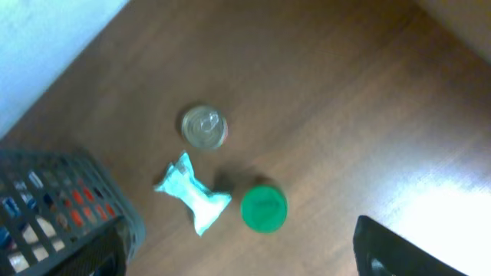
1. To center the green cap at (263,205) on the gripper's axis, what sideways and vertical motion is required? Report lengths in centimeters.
3 to the right, then 16 down
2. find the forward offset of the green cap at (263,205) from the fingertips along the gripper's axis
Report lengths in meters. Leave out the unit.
0.21
